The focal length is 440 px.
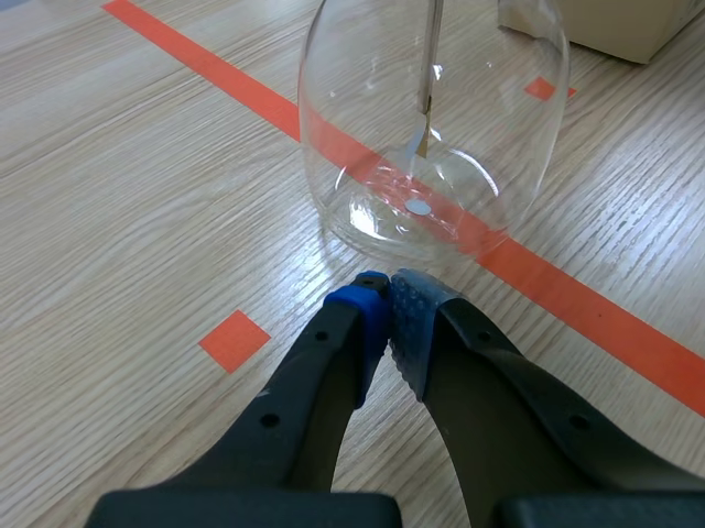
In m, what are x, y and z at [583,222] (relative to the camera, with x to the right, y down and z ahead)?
(0.099, -0.022, 0.186)

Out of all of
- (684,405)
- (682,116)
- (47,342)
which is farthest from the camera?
(682,116)

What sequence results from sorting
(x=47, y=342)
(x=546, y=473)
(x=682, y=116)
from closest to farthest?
(x=546, y=473) → (x=47, y=342) → (x=682, y=116)

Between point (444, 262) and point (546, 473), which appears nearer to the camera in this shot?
point (546, 473)

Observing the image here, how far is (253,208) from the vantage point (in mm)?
203

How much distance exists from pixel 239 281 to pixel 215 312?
1.7 cm

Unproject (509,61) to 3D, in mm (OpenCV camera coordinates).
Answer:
(93, -128, 259)

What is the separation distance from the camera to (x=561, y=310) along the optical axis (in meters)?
0.163

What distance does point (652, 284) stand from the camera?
0.546ft

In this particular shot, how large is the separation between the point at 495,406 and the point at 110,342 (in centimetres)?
15.1

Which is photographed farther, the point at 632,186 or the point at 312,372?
the point at 632,186

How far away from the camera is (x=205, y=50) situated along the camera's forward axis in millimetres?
291

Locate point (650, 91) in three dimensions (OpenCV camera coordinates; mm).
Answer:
(161, -99, 234)

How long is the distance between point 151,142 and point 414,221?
15.4 cm

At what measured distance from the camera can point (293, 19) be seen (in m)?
0.307

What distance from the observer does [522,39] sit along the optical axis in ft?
0.894

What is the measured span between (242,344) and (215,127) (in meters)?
0.139

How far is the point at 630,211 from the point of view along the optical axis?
18.8 cm

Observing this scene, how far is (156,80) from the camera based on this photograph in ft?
0.896

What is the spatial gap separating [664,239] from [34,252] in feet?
0.908

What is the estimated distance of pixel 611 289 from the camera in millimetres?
166

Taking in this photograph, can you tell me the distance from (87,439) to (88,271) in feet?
0.249

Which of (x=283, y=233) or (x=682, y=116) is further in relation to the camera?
(x=682, y=116)
